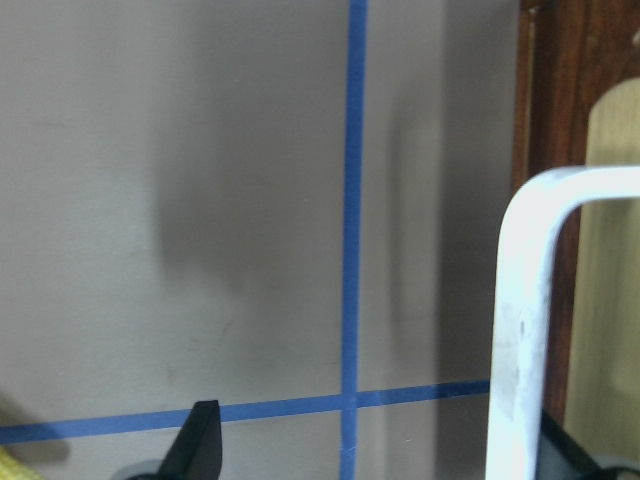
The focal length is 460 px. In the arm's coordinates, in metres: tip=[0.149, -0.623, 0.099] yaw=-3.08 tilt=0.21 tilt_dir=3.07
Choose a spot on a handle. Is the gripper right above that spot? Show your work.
Handle: at (519, 319)
Spot straight below the gripper: (306, 317)
Error right in the picture ≈ 0.040 m
Error up in the picture ≈ 0.037 m
Picture right, in the arm's axes = (cos(yaw), sin(yaw)) = (cos(-3.08), sin(-3.08)) = (-0.998, -0.062)
Picture up, in the arm's axes = (-sin(yaw), cos(yaw)) = (0.062, -0.998)
Move = error right × picture right + error up × picture up = 0.040 × (-0.998, -0.062) + 0.037 × (0.062, -0.998) = (-0.038, -0.039) m
Target = tip + move = (0.149, -0.623) + (-0.038, -0.039) = (0.111, -0.662) m
Distance to move = √((-0.038)² + (-0.039)²) = 0.054 m
Lined up (within 0.02 m)? 0.054 ≥ 0.02, so no
